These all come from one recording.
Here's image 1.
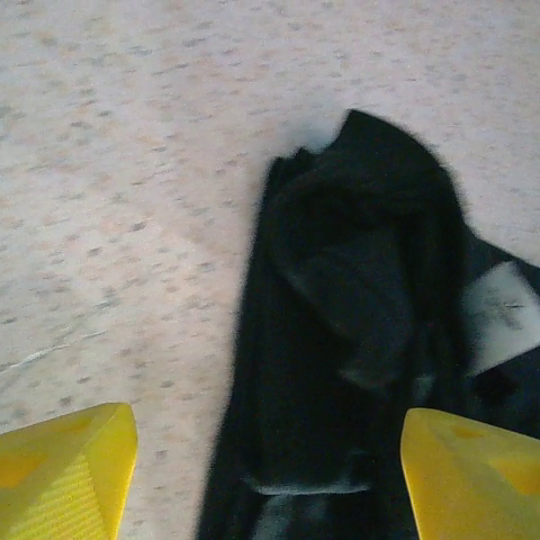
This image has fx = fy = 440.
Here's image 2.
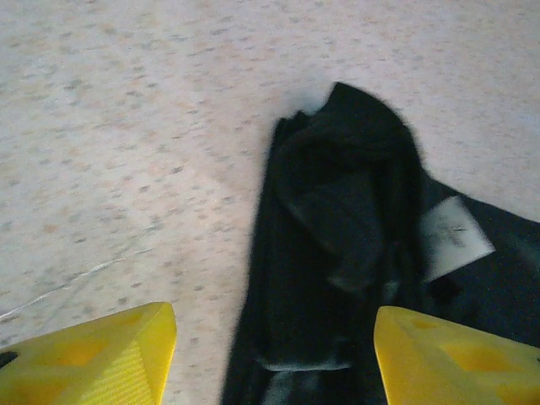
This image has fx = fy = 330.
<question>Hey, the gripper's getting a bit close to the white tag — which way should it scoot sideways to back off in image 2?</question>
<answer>left</answer>
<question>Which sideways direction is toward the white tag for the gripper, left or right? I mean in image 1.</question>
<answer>right</answer>
